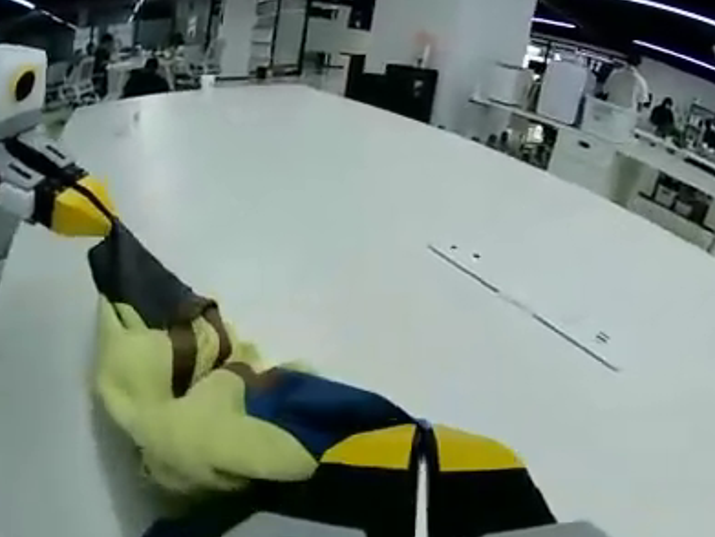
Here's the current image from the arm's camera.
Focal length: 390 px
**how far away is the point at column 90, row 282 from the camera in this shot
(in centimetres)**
About 37.2 centimetres

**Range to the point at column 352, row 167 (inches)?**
About 29.4 inches

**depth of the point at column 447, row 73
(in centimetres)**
About 247.5 centimetres

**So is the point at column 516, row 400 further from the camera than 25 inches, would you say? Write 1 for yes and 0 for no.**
0

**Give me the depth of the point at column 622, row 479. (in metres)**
About 0.218 metres

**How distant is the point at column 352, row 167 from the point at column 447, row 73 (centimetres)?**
About 219.8 centimetres

